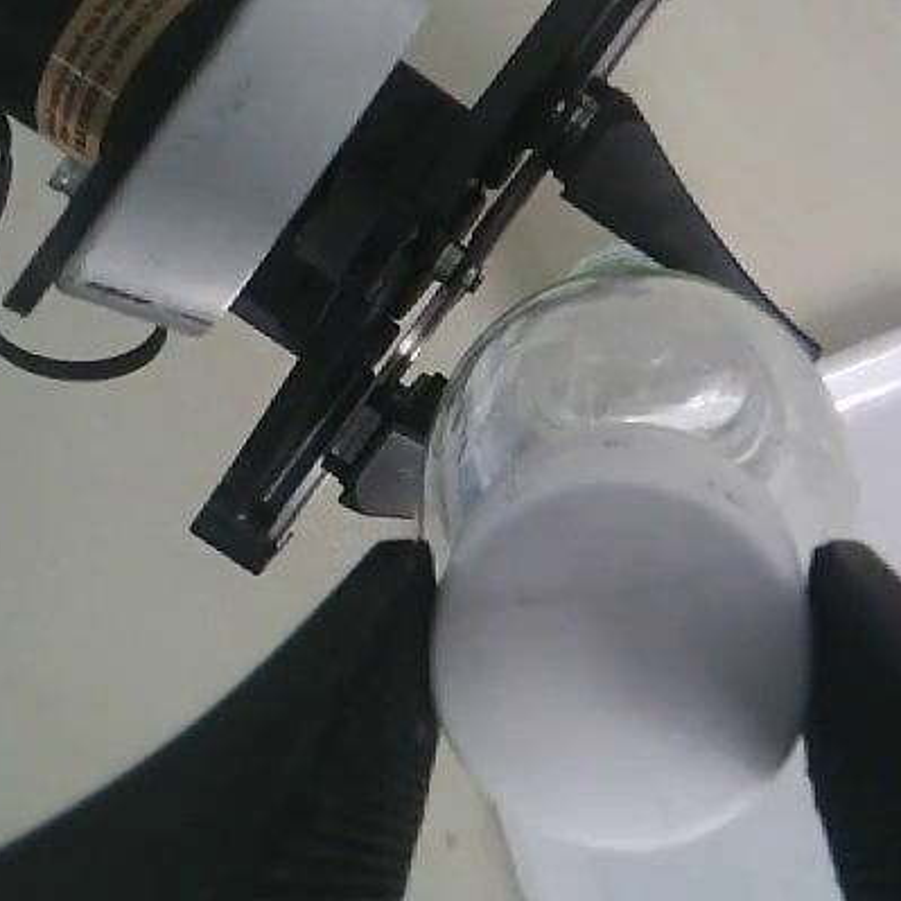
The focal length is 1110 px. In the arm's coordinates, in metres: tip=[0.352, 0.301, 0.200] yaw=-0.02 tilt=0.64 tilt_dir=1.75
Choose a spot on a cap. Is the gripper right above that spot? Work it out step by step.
Cap: pixel (615, 655)
Spot straight below the gripper: (706, 626)
Gap right in the picture ≈ 0.001 m
Gap up in the picture ≈ -0.002 m
Picture right, in the arm's axes = (cos(yaw), sin(yaw)) = (cos(-0.02), sin(-0.02)) = (1.000, -0.020)
Picture up, in the arm's axes = (-sin(yaw), cos(yaw)) = (0.020, 1.000)
Move = gap right · picture right + gap up · picture up = 0.001 · (1.000, -0.020) + (-0.002) · (0.020, 1.000) = (0.001, -0.002) m
New position = tip + move = (0.352, 0.301) + (0.001, -0.002) = (0.353, 0.299) m
Length of the move = √(0.001² + (-0.002)²) = 0.002 m
Lined up (within 0.02 m)? 0.002 < 0.02, so yes
